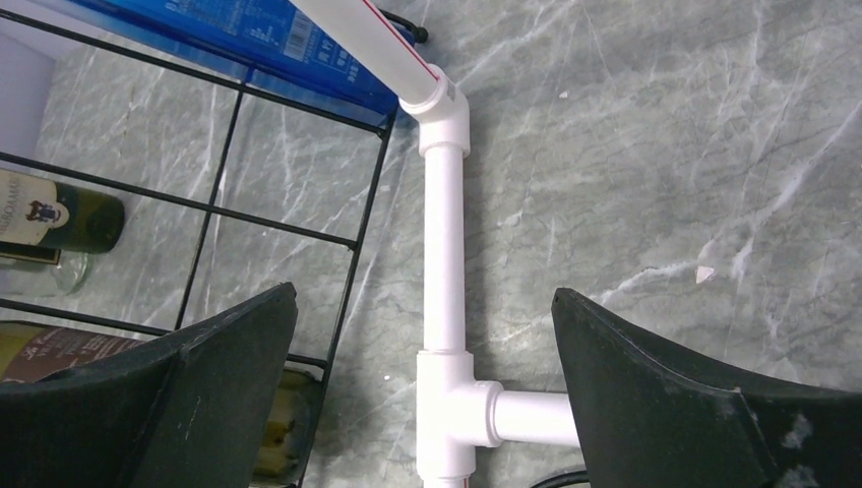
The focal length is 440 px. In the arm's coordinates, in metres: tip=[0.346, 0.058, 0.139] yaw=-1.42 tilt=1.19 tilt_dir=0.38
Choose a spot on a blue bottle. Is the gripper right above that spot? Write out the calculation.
Blue bottle: at (249, 38)
Going straight down, the gripper lands at: (540, 322)
Gap right in the picture ≈ -0.132 m
Gap up in the picture ≈ 0.167 m
Picture right, in the arm's axes = (cos(yaw), sin(yaw)) = (cos(-1.42), sin(-1.42)) = (0.150, -0.989)
Picture up, in the arm's axes = (-sin(yaw), cos(yaw)) = (0.989, 0.150)
Move = gap right × picture right + gap up × picture up = -0.132 × (0.150, -0.989) + 0.167 × (0.989, 0.150) = (0.145, 0.156) m
Target = tip + move = (0.346, 0.058) + (0.145, 0.156) = (0.491, 0.214) m
Distance to move = √(0.145² + 0.156²) = 0.213 m
Lined up (within 0.02 m)? 0.213 ≥ 0.02, so no
